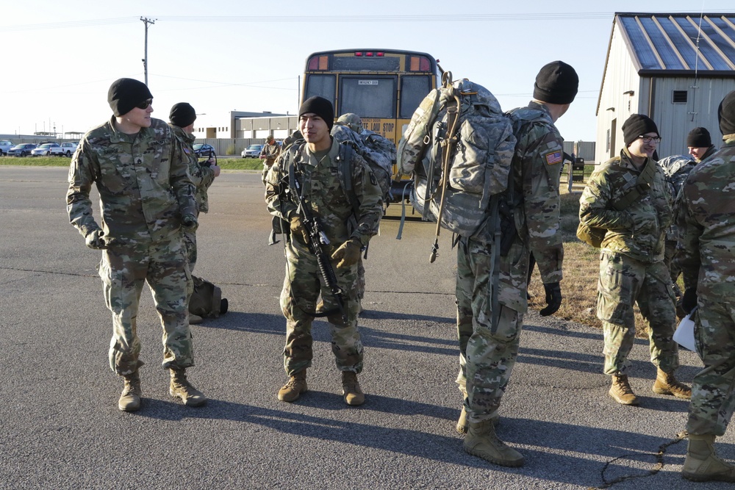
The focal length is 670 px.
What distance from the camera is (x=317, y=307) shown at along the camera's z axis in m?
6.60

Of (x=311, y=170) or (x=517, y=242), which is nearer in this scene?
(x=517, y=242)

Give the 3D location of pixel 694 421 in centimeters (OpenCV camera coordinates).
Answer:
(170, 92, 351)

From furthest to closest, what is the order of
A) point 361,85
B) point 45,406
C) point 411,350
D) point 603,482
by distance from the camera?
point 361,85 > point 411,350 > point 45,406 > point 603,482

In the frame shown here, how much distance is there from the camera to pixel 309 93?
13.1 m

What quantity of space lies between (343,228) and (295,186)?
0.42 metres

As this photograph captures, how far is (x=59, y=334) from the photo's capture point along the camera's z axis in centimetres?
585

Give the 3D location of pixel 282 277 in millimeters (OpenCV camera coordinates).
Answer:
(-1064, 405, 8422)

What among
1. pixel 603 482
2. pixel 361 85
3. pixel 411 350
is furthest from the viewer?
pixel 361 85

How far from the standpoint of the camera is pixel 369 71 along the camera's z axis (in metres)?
13.0

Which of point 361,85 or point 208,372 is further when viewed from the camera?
point 361,85

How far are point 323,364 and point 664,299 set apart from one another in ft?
8.27

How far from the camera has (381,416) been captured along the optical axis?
4.25 metres

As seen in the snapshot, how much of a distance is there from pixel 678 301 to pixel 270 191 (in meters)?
3.52

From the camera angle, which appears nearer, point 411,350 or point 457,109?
point 457,109

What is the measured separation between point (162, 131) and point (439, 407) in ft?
8.43

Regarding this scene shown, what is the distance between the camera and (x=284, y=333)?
6051mm

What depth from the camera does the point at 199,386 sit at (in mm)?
4719

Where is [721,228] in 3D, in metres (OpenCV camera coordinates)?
(1.82, -0.08, 3.45)

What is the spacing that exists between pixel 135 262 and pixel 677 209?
10.8 feet

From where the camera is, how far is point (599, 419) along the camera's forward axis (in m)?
4.25

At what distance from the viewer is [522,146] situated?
3.53 metres

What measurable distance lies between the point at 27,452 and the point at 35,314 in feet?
10.4
